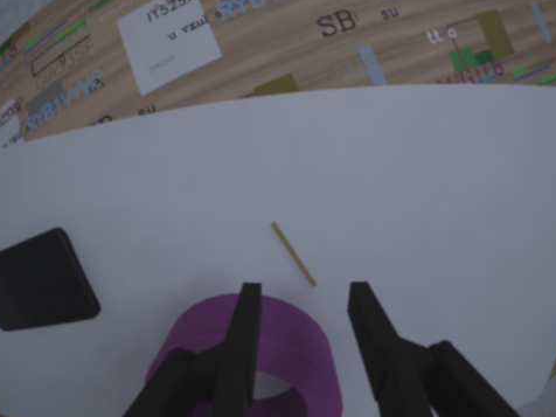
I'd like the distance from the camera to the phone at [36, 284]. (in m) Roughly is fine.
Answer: About 0.18 m from the camera.
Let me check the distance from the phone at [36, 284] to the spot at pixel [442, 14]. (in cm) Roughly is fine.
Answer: Roughly 34 cm in a straight line.
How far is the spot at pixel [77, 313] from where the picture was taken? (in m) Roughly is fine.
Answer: Maybe 0.19 m.
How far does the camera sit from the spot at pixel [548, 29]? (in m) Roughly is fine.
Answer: 0.15 m or so.
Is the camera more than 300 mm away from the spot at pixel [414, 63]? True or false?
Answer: False.
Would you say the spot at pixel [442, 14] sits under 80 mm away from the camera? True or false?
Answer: False.
